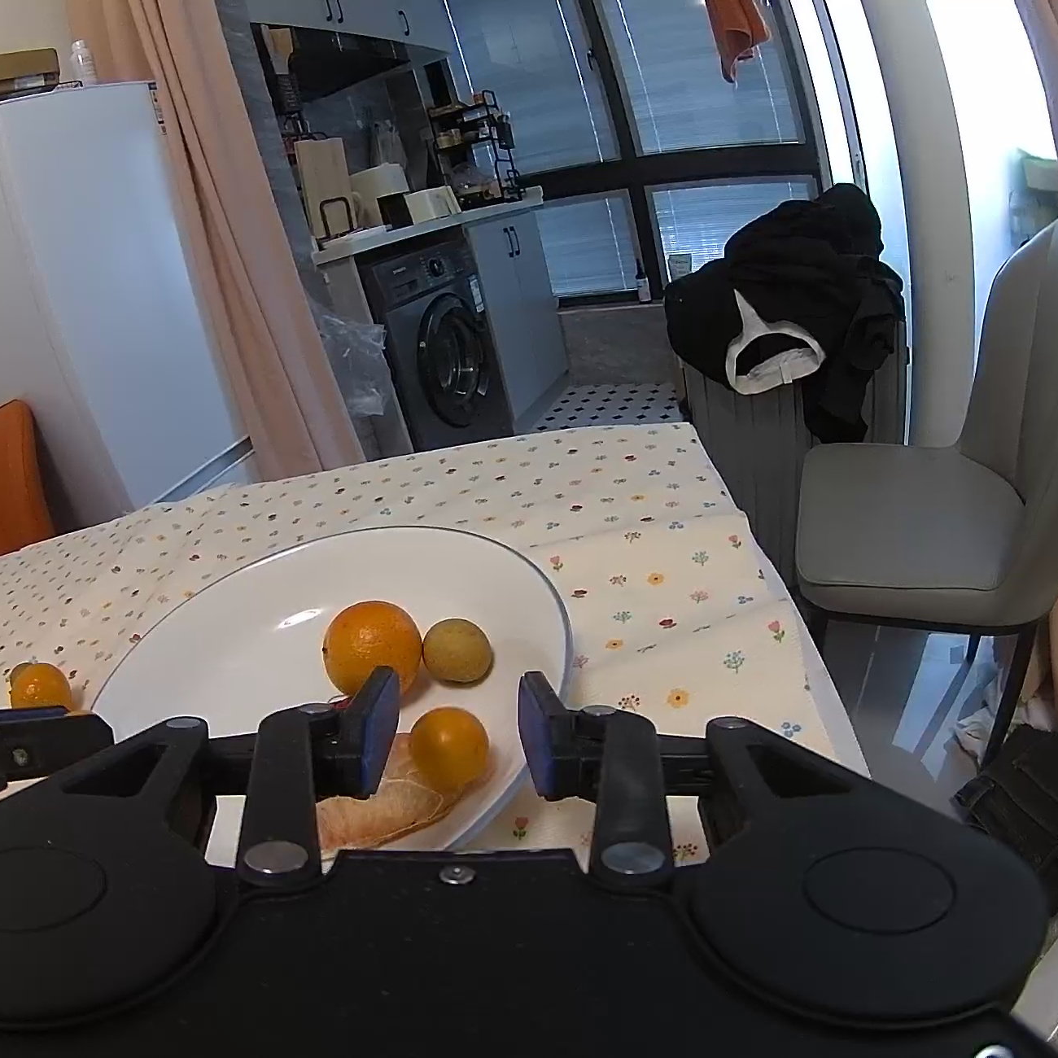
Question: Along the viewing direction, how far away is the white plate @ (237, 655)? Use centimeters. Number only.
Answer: 28

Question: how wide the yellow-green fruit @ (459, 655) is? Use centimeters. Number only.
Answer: 3

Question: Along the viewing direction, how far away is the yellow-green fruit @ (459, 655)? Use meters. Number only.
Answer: 0.23

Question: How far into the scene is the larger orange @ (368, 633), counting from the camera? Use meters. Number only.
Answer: 0.23

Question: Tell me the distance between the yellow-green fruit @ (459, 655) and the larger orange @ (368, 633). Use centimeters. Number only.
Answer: 4

